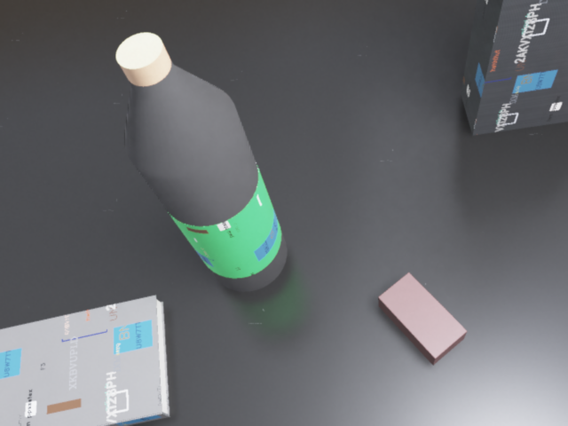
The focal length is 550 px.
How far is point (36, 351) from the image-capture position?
574 mm

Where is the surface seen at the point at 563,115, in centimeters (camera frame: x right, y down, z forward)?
(31.2, -10.9, 61.6)

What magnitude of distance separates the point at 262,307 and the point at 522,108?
35.4cm

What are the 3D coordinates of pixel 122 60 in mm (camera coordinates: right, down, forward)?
(-100, -94, 341)

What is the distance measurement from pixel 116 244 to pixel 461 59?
482mm

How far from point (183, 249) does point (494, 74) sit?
0.380m

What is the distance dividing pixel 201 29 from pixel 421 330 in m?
0.531

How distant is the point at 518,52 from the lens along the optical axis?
0.525 m

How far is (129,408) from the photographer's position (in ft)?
1.738

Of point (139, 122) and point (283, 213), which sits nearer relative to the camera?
point (139, 122)

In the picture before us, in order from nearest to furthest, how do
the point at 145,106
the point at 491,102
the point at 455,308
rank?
the point at 145,106
the point at 455,308
the point at 491,102

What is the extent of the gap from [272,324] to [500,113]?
338mm

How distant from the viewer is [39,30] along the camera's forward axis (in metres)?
0.856

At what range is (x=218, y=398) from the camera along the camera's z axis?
0.542 m

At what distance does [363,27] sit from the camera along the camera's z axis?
2.455 feet

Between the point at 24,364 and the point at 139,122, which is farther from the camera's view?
the point at 24,364

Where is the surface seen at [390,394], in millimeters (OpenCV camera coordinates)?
(100, 171, 518)

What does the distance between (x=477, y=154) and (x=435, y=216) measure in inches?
3.71

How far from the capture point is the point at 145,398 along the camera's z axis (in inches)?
20.93

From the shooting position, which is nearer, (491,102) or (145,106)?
(145,106)

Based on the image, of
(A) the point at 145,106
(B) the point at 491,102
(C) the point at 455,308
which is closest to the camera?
(A) the point at 145,106

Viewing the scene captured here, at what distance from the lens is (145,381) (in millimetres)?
540

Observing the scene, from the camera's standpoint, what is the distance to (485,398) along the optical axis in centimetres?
50.3
